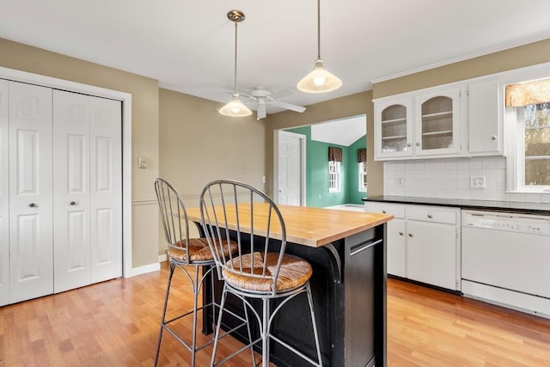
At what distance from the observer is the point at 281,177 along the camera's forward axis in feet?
19.9

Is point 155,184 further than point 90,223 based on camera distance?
No

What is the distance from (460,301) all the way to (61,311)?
359 centimetres

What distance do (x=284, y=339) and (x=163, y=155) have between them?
9.97 feet

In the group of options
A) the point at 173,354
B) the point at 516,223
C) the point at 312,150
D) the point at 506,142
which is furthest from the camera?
the point at 312,150

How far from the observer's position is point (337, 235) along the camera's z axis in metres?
1.18

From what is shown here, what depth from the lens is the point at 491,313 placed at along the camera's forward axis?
2318 mm

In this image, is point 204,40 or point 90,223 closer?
point 204,40

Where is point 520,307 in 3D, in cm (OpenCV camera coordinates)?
(208, 105, 231)

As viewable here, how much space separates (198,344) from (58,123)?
2523mm

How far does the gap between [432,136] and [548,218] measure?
1257 mm

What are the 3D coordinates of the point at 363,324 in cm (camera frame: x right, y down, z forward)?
(49, 79, 153)

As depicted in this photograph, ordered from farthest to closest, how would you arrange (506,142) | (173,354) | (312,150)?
(312,150) > (506,142) > (173,354)

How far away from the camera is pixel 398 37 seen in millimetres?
2451

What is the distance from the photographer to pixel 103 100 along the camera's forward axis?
3055 mm

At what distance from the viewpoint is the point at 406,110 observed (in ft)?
10.5

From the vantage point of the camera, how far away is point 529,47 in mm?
2535

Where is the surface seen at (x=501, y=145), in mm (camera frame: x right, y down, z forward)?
(2183, -364, 2633)

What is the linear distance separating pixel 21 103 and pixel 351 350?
11.1 feet

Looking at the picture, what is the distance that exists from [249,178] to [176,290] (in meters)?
2.63

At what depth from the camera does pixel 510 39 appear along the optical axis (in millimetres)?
2492

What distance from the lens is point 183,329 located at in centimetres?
209

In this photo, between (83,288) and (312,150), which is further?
(312,150)
